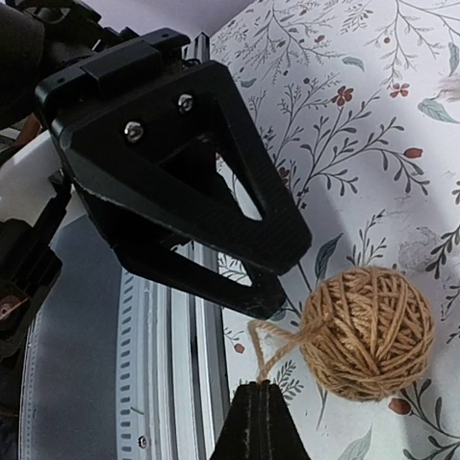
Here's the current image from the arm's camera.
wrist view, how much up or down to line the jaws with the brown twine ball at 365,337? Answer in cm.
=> up by 1 centimetre
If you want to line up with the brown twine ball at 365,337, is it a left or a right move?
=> right
